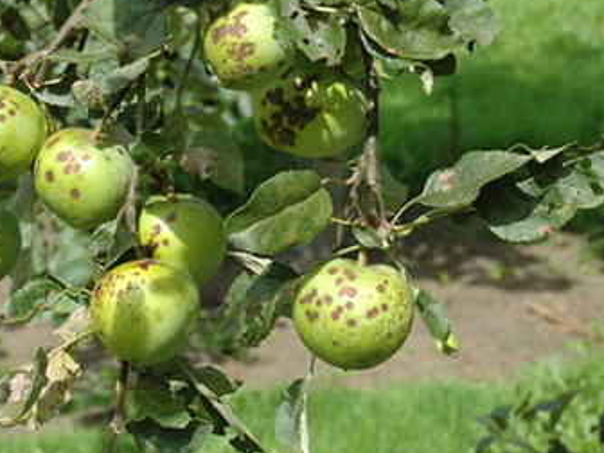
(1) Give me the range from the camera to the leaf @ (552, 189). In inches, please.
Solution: Roughly 44.1 in from the viewpoint.
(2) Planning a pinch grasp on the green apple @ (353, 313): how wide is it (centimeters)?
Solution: I'd say 6.6 cm.
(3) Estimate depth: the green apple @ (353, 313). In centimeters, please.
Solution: That's 108.1 cm.
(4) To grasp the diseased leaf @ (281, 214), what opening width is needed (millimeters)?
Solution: roughly 39 mm
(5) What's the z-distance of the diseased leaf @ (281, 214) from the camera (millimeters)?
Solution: Estimated at 1082 mm.
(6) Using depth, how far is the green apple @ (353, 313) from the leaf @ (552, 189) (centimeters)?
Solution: roughly 14.0 cm
